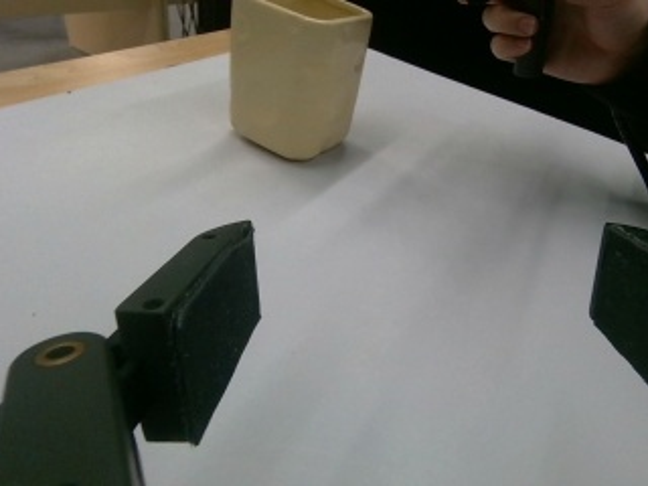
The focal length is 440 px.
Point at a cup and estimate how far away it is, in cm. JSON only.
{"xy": [298, 37], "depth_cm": 29.4}
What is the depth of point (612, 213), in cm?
41.1
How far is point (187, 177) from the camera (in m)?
0.312
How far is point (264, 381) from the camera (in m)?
0.206
